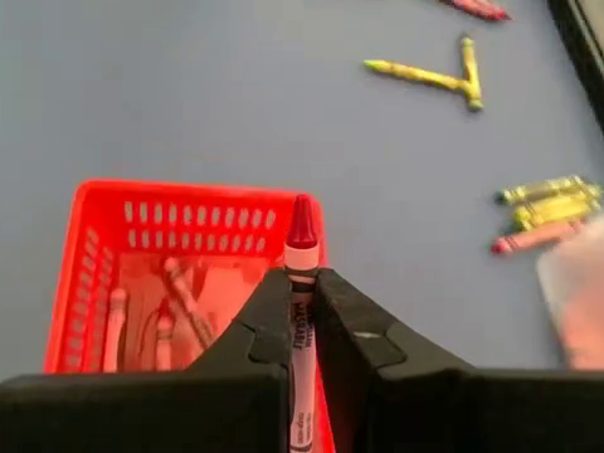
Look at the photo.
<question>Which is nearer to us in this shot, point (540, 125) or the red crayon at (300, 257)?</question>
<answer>The red crayon at (300, 257), by the look of it.</answer>
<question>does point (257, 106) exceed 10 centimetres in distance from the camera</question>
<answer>yes</answer>
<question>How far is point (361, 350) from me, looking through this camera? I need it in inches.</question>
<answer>That's 2.6 inches.</answer>
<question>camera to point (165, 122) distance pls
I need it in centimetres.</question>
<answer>26.6 centimetres, roughly.</answer>
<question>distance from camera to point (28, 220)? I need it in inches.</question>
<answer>Roughly 8.5 inches from the viewpoint.</answer>
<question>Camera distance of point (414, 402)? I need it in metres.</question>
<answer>Around 0.048 metres.</answer>
